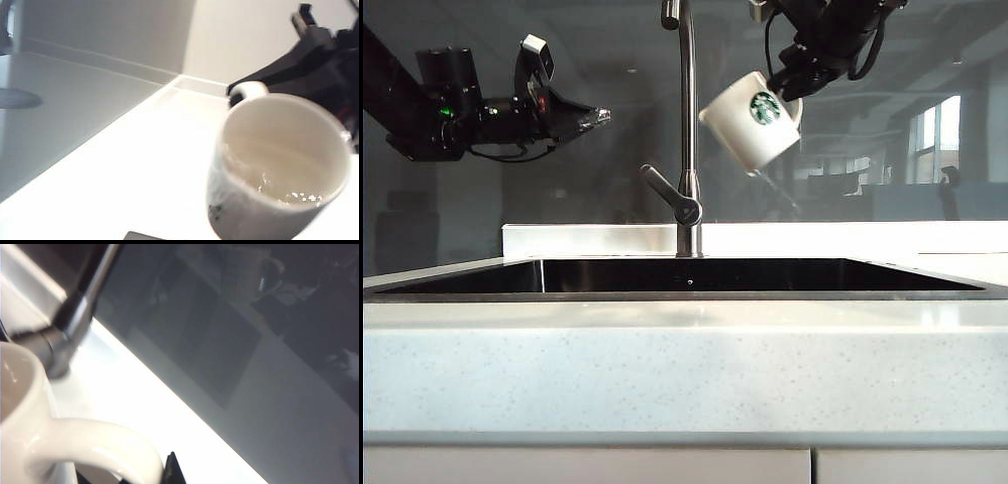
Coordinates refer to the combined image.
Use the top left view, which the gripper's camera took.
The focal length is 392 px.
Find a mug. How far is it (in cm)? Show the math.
Position in the image: (277, 174)
Edge pixels: (212, 160), (341, 191)
Size in pixels = sqrt((341 - 212)^2 + (191 - 160)^2) = 133 px
Real size ≈ 8.3 cm
Distance from the camera = focal length * real size / size in pixels = 392 * 8.3 / 133 = 24.5 cm
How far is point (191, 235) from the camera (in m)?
0.529
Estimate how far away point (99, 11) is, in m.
0.574
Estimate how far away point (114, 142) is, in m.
0.726
